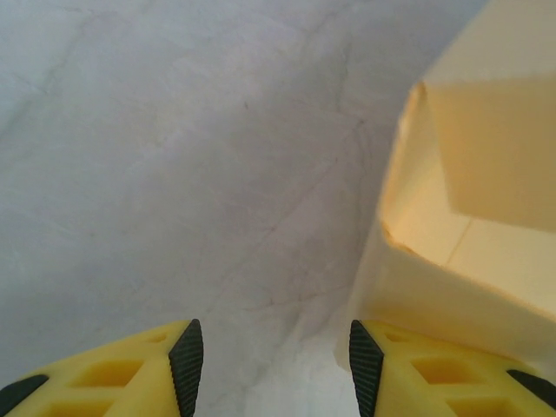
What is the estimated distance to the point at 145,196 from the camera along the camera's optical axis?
180 mm

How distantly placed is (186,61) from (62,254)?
0.450 feet

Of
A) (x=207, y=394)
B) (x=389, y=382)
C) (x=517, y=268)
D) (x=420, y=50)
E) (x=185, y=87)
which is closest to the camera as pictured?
(x=389, y=382)

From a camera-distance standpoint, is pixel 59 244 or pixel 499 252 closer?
pixel 59 244

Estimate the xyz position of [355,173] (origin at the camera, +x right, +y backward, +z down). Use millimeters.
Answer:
(50, -206, -22)

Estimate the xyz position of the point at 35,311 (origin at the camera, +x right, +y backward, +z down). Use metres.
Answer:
(-0.107, -0.152, 0.046)

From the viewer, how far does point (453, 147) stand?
0.087 meters

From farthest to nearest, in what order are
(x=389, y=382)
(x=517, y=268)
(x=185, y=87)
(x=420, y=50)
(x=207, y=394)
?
(x=420, y=50) → (x=185, y=87) → (x=517, y=268) → (x=207, y=394) → (x=389, y=382)

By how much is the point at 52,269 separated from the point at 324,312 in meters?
0.133

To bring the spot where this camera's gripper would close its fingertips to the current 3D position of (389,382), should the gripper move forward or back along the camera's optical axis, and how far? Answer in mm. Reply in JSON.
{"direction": "back", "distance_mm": 28}

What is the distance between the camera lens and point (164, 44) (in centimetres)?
22.0

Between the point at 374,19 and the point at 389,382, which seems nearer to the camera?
the point at 389,382

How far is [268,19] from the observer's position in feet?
0.798

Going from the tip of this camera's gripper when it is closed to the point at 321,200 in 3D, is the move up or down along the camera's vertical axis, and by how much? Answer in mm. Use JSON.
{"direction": "up", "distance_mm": 41}

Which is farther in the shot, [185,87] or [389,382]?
[185,87]

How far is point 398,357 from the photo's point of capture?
0.222ft

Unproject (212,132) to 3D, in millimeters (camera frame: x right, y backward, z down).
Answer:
(-36, -201, -45)

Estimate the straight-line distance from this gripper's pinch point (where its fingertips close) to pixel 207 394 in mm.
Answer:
80

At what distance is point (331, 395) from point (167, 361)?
0.117m

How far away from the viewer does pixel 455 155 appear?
8.8 cm

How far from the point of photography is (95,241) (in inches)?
6.58

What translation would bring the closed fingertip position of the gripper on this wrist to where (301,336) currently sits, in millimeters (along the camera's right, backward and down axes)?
(13, -74, 27)

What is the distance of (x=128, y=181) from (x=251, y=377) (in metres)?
0.117

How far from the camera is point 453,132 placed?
0.279ft

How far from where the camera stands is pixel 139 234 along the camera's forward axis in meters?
0.172

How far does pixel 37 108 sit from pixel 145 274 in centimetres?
11.5

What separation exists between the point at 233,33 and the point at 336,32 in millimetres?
77
